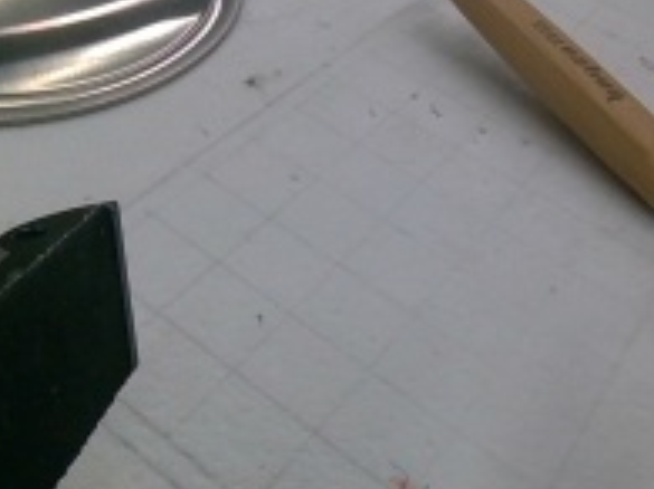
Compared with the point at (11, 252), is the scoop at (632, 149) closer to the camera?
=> no
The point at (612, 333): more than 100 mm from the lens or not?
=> yes
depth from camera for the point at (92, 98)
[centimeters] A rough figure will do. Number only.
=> 22
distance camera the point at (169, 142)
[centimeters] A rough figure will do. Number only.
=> 21
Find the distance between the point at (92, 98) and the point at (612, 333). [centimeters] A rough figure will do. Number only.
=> 16
